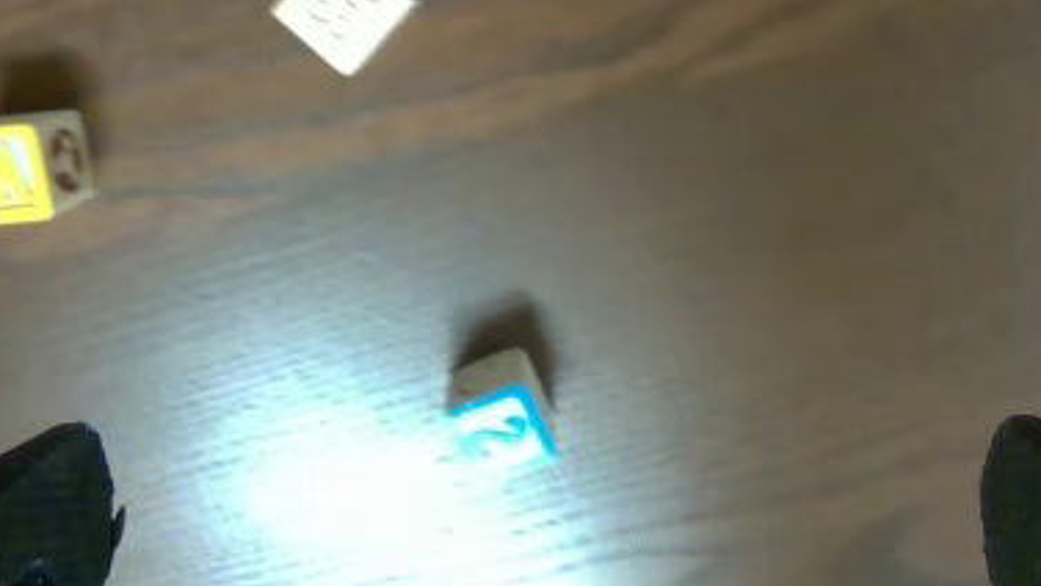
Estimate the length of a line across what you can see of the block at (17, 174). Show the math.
True span ≈ 3.3 cm
Edges: (6, 117), (27, 222)
Apparent span = √((27 − 6)² + (222 − 117)²) = 107 px
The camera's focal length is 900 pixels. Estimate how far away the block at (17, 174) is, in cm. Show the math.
Depth = focal length × true span ÷ apparent span = 900 × 3.3 ÷ 107 = 27.8 cm
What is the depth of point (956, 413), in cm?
32.9
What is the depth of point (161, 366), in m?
0.317
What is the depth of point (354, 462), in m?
0.326
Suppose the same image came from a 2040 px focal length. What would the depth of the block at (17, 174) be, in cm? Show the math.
Depth = focal length × true span ÷ apparent span = 2040 × 3.3 ÷ 107 = 62.9 cm
